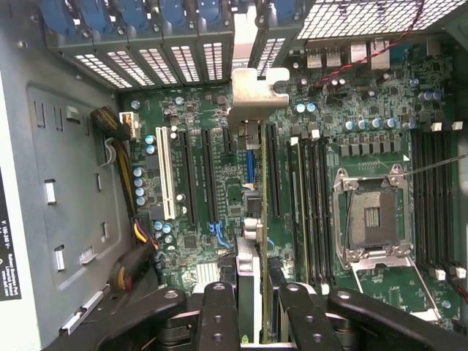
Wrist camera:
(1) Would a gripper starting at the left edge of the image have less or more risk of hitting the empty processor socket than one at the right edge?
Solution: Less.
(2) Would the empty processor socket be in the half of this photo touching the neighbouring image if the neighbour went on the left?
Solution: No.
